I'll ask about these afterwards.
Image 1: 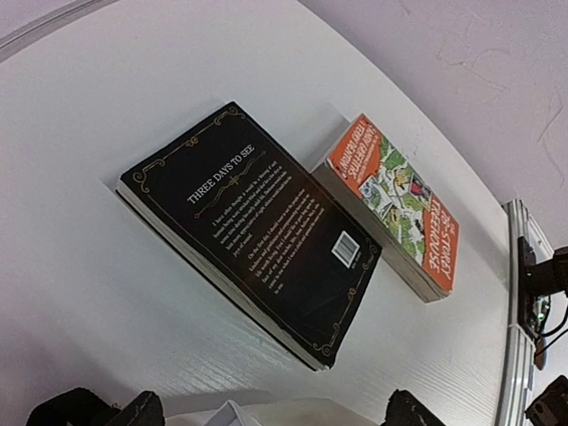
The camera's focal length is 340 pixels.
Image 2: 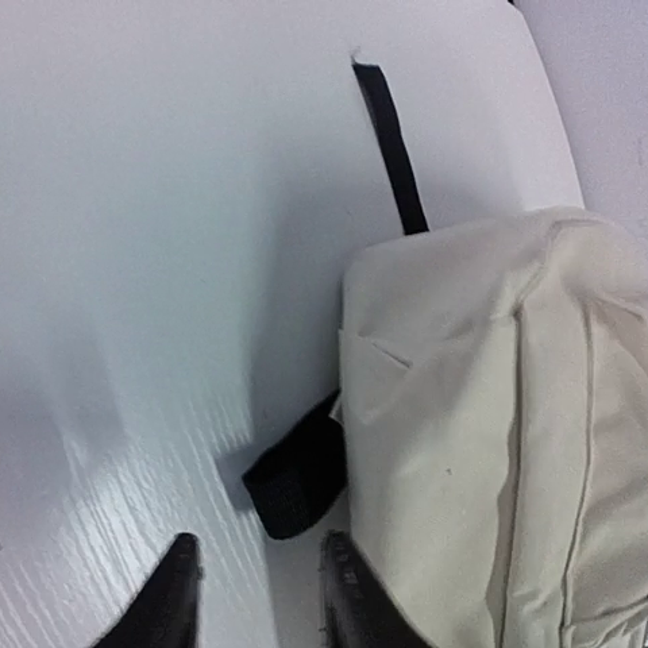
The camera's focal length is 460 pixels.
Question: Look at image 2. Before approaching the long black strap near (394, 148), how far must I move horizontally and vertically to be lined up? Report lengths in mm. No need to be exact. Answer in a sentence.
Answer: Slide 73 mm to the right and 67 mm up.

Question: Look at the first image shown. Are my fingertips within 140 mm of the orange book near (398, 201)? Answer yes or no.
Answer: no

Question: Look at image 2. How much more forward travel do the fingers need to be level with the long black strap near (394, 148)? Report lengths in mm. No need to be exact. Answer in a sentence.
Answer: I'd say 205 mm.

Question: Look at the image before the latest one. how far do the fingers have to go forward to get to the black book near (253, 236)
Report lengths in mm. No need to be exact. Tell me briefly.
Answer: About 174 mm along the axis.

